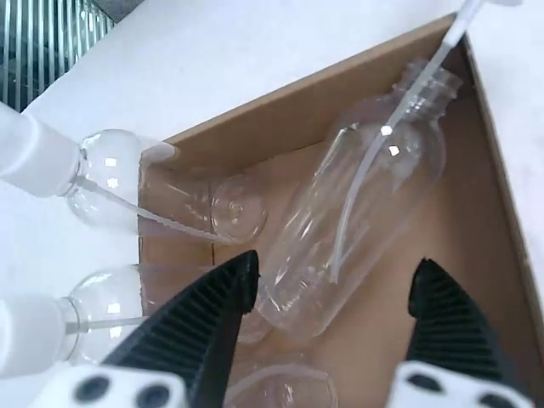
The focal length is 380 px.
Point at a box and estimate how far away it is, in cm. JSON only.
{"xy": [463, 227], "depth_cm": 16.3}
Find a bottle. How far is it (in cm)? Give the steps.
Pixel: (117, 180)
Edge pixels: (117, 229), (138, 136)
Apparent span = sqrt((138 - 117)^2 + (229 - 136)^2) = 95 px
Physical span: about 3.9 cm
Depth = focal length * physical span / apparent span = 380 * 3.9 / 95 = 15.6 cm
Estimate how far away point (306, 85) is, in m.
0.152
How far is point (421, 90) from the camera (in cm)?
14.2
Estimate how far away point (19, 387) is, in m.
0.329
